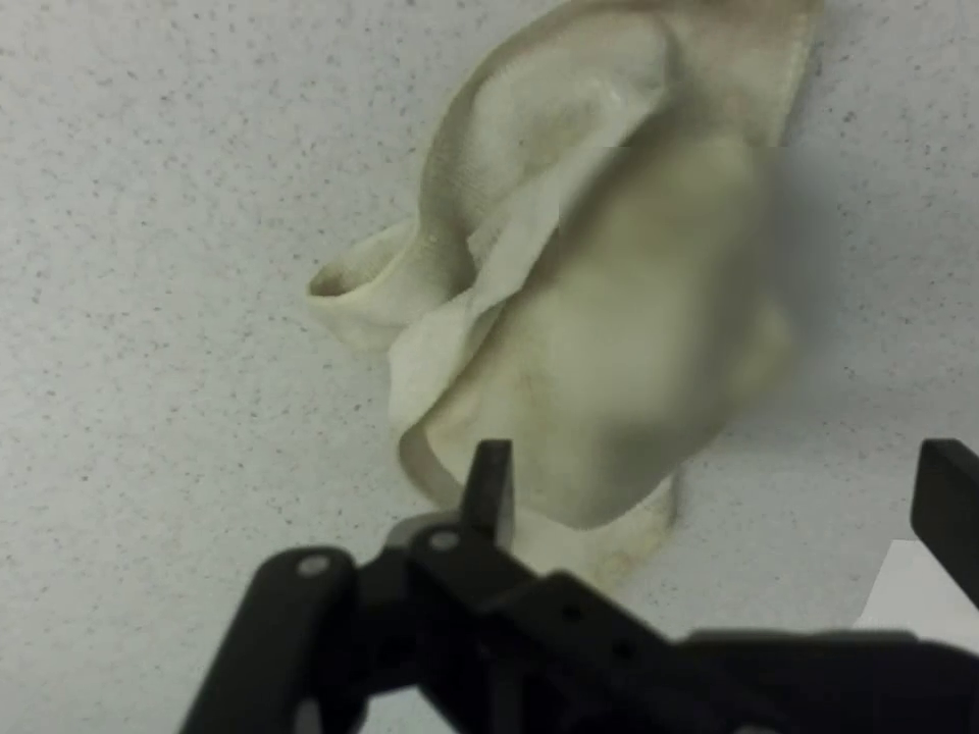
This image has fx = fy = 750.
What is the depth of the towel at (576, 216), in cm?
23.6
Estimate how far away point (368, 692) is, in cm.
11.6
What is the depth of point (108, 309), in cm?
25.2
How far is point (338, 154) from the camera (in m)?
0.235
